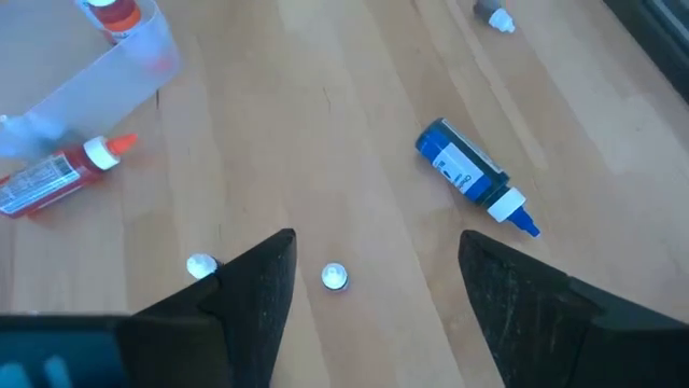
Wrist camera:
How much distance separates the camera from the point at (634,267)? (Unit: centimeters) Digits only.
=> 27.3
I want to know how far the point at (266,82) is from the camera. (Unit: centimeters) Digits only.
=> 35.6
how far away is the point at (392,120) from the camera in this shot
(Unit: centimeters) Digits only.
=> 33.2
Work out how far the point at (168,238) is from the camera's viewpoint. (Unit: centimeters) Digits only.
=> 30.1
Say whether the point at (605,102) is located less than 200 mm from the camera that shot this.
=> no
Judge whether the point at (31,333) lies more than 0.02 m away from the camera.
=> yes
